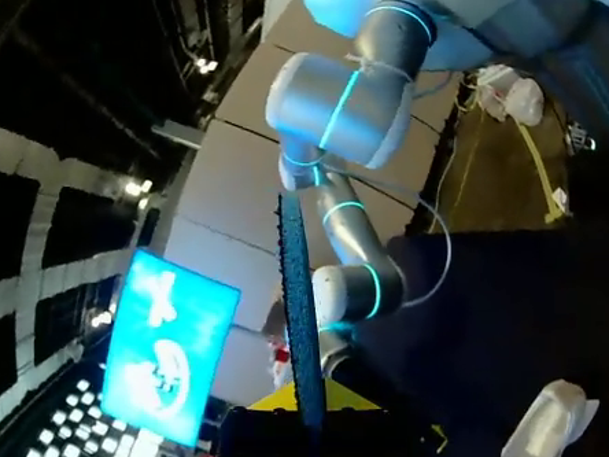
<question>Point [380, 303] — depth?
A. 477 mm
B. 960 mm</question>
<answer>A. 477 mm</answer>
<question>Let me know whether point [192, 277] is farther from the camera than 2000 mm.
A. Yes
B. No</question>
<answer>B. No</answer>
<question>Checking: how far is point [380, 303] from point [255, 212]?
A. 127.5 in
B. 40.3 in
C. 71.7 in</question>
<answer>C. 71.7 in</answer>
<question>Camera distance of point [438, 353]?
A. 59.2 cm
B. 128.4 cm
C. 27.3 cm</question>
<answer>A. 59.2 cm</answer>
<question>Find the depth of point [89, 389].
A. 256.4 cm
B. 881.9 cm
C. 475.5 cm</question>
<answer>C. 475.5 cm</answer>
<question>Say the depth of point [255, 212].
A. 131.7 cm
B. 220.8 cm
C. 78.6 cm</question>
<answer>B. 220.8 cm</answer>
